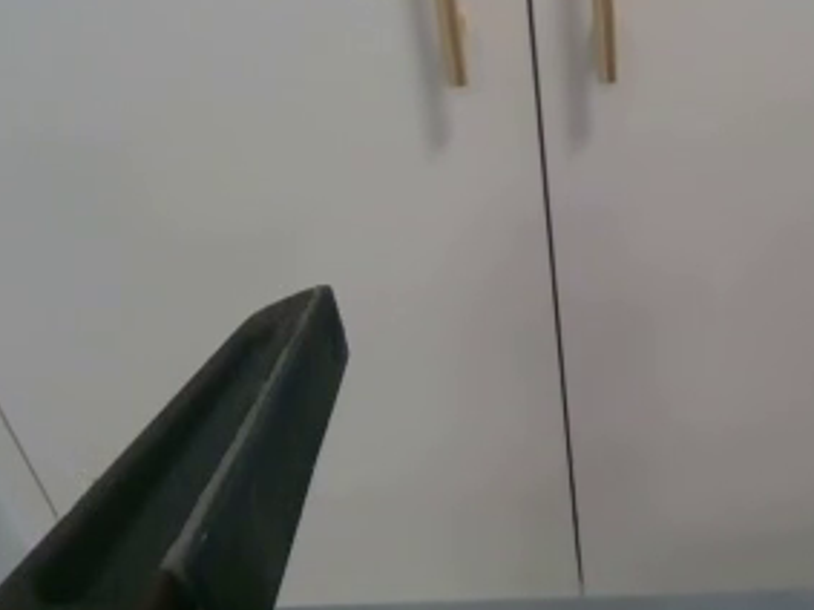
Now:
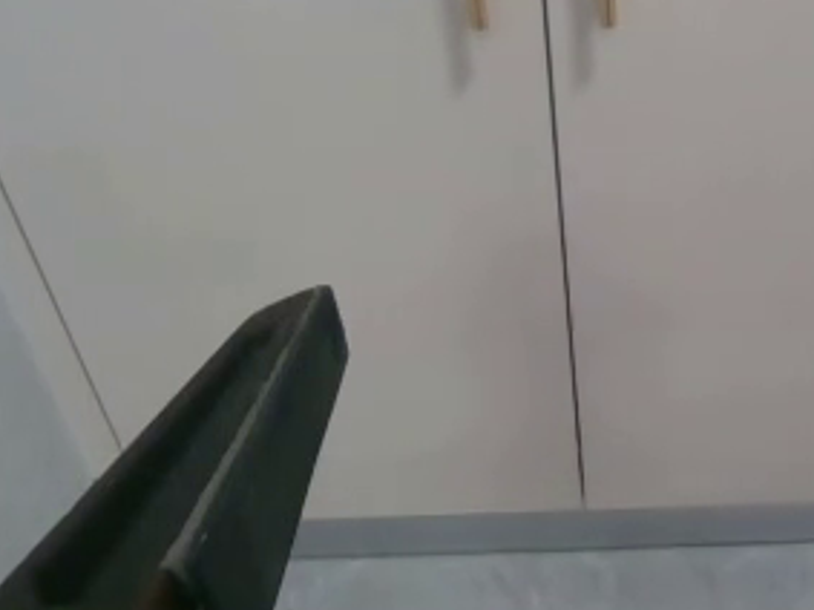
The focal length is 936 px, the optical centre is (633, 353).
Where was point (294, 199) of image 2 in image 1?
[250, 271]
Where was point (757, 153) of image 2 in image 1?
[779, 220]
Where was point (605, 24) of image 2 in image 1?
[604, 78]
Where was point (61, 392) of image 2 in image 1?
out of view
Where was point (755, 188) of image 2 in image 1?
[775, 258]
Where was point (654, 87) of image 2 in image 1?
[660, 147]
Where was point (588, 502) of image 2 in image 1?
[585, 585]
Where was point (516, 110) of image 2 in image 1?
[501, 173]
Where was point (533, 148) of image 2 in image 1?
[521, 214]
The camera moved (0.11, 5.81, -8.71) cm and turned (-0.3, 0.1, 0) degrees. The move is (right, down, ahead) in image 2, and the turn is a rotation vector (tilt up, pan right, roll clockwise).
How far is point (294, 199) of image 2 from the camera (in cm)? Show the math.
Same point in image 1: (250, 271)
Lens distortion: small
With the camera's turn undone = (250, 271) rotated by (0.3, -0.1, 0) degrees = (248, 266)
Parallax in y = 266 - 199 = 67 px
Pixels from centre = 266 - 353 = -87 px
Depth = (focal length * move down - pixels from centre * move ahead) / parallax = (936 * 5.81 - (-87) * (-8.71)) / 67 = (5438.16 - 757.77) / 67 = 4680.39 / 67 = 69.9 cm
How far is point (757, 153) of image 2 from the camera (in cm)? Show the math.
Same point in image 1: (779, 220)
Lens distortion: small
With the camera's turn undone = (779, 220) rotated by (0.3, -0.1, 0) degrees = (777, 215)
Parallax in y = 215 - 153 = 62 px
Pixels from centre = 215 - 353 = -138 px
Depth = (focal length * move down - pixels from centre * move ahead) / parallax = (936 * 5.81 - (-138) * (-8.71)) / 62 = (5438.16 - 1201.98) / 62 = 4236.18 / 62 = 68.3 cm
